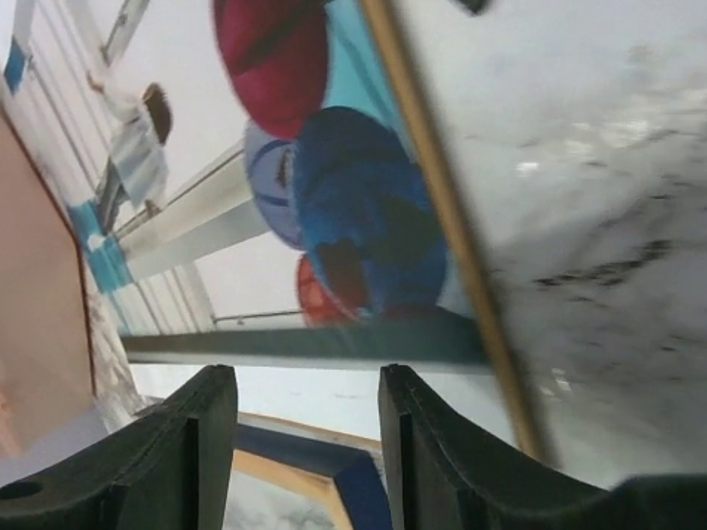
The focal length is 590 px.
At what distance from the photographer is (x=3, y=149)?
50.6cm

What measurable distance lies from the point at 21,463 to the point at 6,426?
0.784 feet

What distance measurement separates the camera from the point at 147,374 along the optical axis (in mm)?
449

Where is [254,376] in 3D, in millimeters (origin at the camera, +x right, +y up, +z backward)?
(-47, -53, -274)

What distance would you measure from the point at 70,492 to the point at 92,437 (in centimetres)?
90.4

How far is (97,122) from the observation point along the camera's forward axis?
1.077ft

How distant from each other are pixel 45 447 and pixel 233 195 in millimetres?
783

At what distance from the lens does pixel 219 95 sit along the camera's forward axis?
0.212m

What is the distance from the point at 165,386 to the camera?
0.418 meters

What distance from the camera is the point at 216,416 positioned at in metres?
0.115

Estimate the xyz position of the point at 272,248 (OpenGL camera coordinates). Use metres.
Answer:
(-0.031, 0.006, -0.220)

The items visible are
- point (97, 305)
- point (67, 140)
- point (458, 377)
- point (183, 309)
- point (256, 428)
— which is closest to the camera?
point (458, 377)

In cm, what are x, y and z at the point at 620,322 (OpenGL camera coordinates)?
(5.4, -1.2, -12.0)

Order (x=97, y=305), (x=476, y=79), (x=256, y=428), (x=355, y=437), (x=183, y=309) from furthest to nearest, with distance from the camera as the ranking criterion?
(x=97, y=305) > (x=183, y=309) > (x=256, y=428) > (x=355, y=437) > (x=476, y=79)

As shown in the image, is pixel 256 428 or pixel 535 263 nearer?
pixel 535 263

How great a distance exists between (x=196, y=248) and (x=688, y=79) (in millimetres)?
227

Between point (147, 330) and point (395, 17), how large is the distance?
1.057ft

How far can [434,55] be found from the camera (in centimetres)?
13.2

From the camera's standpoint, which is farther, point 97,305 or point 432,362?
point 97,305

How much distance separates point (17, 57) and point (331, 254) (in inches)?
13.98

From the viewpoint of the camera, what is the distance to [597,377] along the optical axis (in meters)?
0.129

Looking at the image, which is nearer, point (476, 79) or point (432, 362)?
point (476, 79)

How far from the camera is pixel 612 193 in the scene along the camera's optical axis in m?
0.112
